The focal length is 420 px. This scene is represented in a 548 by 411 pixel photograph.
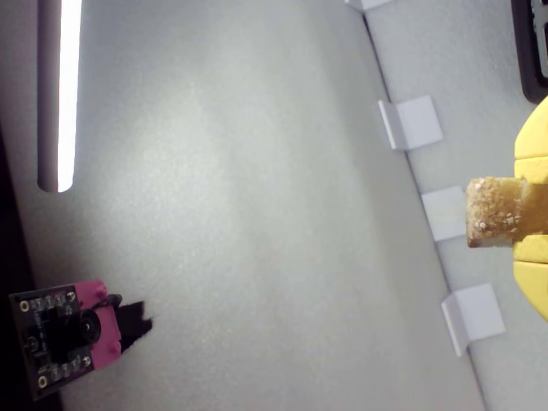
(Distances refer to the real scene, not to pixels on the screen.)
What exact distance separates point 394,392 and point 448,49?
525 millimetres

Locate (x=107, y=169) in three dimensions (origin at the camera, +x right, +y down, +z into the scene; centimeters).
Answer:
(-14.7, -3.1, 38.3)

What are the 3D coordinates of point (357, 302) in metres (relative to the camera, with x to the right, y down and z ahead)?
(0.103, 0.120, 0.522)

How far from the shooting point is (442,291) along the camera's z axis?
63.7 centimetres

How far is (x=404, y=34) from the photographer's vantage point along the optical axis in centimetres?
69.0

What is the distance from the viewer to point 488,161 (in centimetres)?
66.8

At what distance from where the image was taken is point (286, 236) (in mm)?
479

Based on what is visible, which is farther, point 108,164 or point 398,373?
point 398,373

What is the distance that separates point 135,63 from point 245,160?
145 millimetres

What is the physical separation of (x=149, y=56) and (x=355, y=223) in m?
0.310

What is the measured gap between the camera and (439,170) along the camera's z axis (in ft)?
2.205

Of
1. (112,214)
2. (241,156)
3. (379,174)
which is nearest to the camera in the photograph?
(112,214)

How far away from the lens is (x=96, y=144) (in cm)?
38.3

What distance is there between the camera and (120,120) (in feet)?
1.322

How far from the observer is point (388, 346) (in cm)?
53.8

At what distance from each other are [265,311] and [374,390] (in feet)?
0.602

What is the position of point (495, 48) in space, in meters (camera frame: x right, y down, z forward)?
(0.354, -0.251, 0.683)

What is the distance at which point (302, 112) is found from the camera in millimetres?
536

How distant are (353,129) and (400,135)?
119 mm

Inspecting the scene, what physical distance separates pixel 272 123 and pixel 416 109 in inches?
11.44

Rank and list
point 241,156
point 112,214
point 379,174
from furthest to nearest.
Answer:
point 379,174, point 241,156, point 112,214

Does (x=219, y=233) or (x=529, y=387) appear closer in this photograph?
(x=219, y=233)
